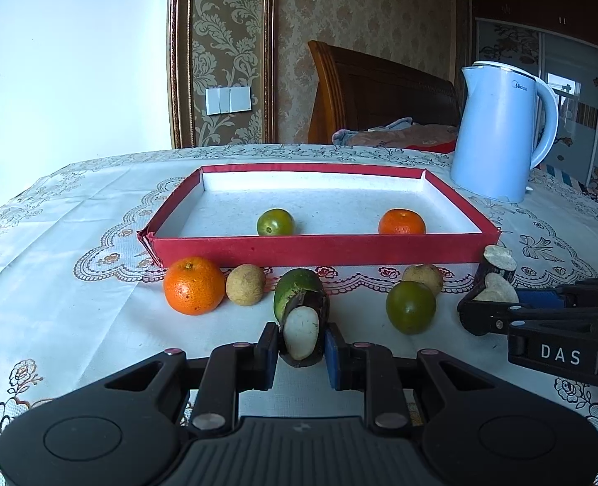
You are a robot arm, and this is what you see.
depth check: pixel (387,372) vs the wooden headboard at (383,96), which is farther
the wooden headboard at (383,96)

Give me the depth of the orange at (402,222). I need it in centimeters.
26.7 centimeters

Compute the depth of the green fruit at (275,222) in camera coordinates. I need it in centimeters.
26.9 centimeters

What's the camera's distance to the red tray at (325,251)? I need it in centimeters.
24.7 centimeters

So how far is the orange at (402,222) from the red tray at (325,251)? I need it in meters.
0.078 meters

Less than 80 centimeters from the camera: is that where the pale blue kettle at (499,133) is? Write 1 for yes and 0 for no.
1

